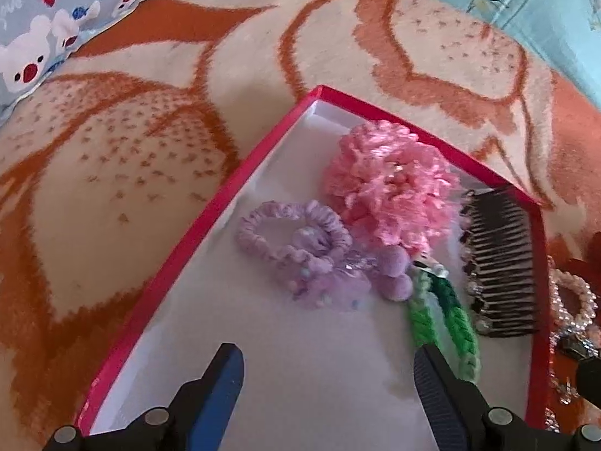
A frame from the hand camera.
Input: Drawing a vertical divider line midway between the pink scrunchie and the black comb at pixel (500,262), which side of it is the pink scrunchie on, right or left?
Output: left
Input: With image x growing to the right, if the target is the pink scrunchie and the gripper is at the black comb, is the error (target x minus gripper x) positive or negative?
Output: negative
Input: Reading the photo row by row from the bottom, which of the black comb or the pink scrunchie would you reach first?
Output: the black comb
